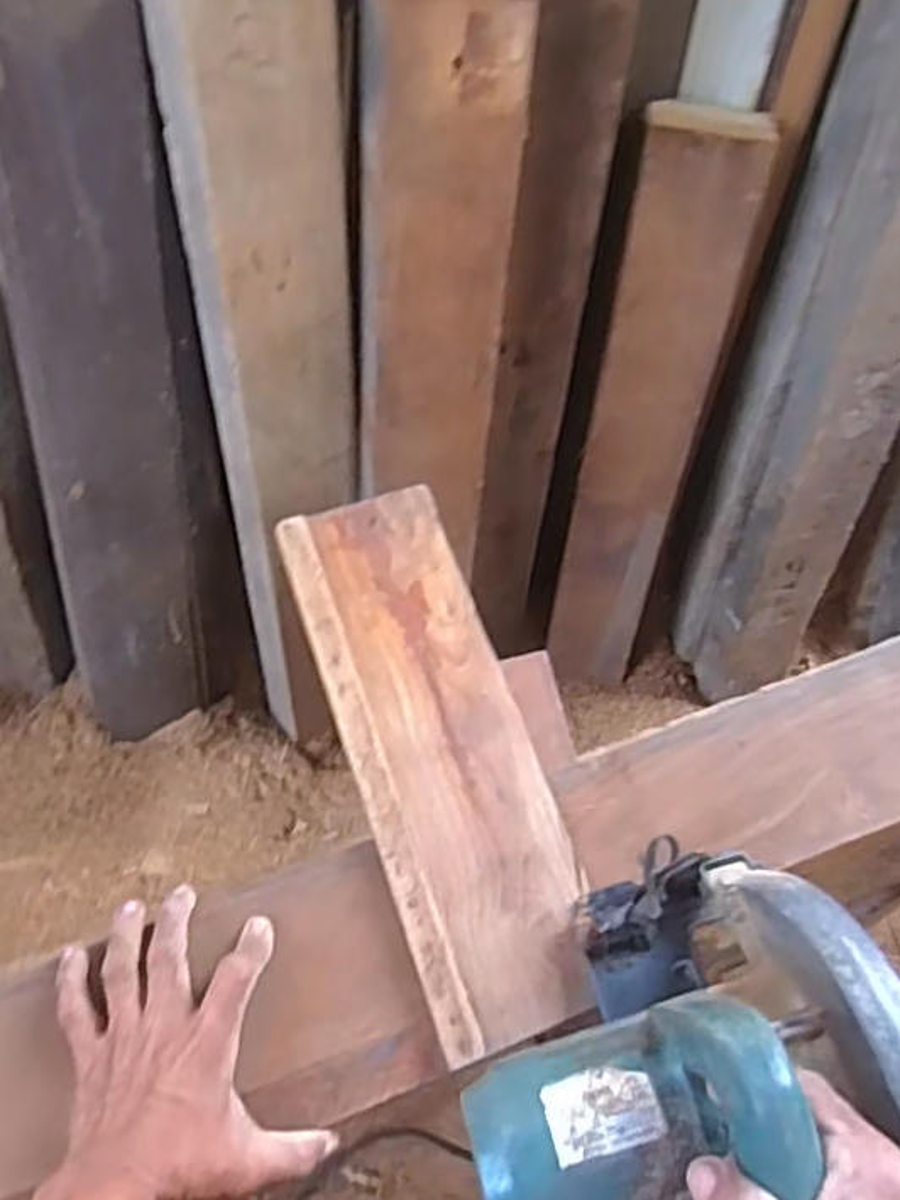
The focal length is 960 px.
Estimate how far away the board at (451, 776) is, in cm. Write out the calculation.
Opposite edges: (358, 503), (532, 1038)
Actual span ≈ 38.6 cm
Span in pixels = √((532 − 358)² + (1038 − 503)²) = 563 px
Depth = focal length × actual span / span in pixels = 960 × 38.6 / 563 = 65.8 cm
